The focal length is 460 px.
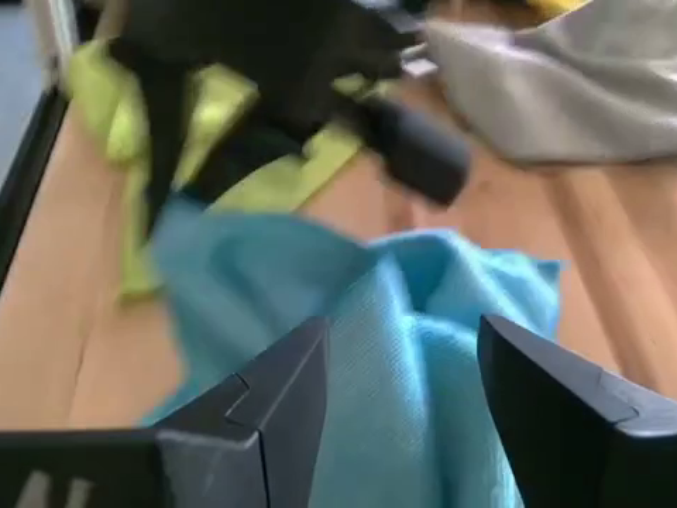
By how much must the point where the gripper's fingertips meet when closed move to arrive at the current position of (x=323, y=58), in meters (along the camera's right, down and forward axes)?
(-0.021, -0.080, 0.034)

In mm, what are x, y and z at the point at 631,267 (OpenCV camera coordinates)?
(170, 8, 254)

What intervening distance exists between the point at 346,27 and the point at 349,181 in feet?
0.52

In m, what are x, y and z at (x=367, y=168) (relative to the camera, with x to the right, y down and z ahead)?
(0.020, -0.056, 0.300)

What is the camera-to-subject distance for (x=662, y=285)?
0.25m

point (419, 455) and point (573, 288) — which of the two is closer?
point (419, 455)

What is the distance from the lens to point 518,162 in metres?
0.30

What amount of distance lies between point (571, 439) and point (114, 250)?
257 millimetres

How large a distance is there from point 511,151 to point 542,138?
22mm

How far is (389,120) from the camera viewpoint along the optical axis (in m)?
0.17

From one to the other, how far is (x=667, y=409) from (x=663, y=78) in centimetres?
32.8

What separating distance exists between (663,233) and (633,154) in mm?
62

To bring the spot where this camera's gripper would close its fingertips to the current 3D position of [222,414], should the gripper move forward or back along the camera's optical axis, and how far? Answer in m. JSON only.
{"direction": "back", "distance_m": 0.046}

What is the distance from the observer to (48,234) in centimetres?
27.3

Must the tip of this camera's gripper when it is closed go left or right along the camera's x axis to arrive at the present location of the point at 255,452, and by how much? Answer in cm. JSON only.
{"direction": "left", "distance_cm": 2.6}

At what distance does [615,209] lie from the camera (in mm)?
278

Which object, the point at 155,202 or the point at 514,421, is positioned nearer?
the point at 514,421

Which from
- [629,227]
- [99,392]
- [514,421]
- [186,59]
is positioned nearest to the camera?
[514,421]

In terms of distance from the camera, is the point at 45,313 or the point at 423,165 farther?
the point at 45,313

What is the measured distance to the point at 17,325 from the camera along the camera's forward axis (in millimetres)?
242

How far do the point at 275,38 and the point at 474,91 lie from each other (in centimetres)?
21.4

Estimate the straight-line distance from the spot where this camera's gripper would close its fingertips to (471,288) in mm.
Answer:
98

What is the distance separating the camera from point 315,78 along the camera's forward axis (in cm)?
14.5

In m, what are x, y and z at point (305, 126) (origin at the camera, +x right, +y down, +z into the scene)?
(-0.011, -0.042, 0.153)

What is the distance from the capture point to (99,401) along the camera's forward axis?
219 mm

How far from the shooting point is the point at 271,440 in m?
0.06

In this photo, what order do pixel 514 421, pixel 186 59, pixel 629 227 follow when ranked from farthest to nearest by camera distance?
pixel 629 227
pixel 186 59
pixel 514 421
